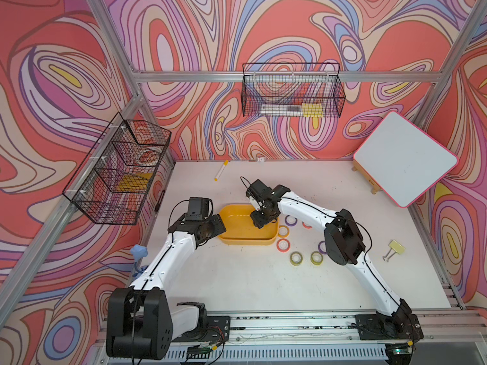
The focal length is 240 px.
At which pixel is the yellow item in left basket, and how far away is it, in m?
(134, 182), 0.725 m
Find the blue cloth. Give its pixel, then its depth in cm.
(139, 252), 67.0 cm
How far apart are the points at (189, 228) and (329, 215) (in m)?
0.363
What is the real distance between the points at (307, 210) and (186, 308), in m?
0.418
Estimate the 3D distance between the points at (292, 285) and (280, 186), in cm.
36.5
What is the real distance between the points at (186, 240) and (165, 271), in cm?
10.1
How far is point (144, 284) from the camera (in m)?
0.436
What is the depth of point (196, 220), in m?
0.668
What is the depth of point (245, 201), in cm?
106.9
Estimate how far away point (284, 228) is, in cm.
97.7
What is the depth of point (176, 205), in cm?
77.3
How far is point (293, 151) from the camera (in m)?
1.232
